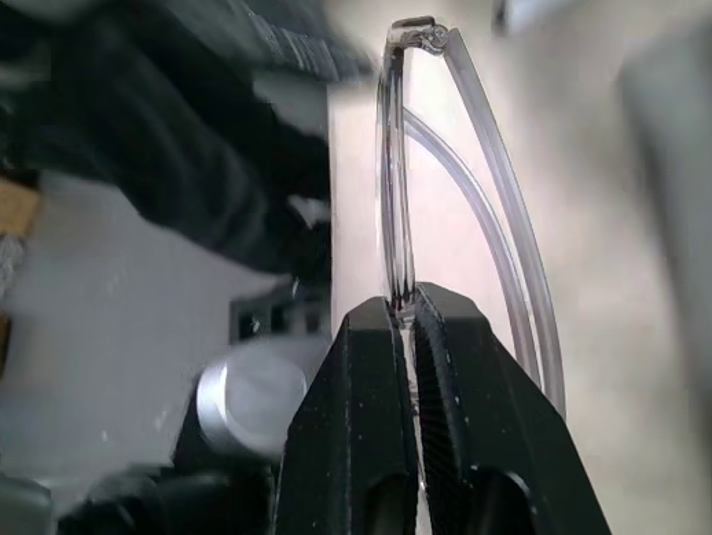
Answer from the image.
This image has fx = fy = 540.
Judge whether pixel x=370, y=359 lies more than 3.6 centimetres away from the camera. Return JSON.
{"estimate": true}
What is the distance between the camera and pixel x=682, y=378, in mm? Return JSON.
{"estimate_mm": 133}
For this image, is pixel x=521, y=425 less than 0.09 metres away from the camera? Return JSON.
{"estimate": true}
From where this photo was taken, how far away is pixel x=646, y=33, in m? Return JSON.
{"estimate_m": 0.161}
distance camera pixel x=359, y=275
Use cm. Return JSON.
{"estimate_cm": 20.5}
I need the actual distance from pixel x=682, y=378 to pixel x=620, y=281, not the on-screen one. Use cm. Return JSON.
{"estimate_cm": 2.9}
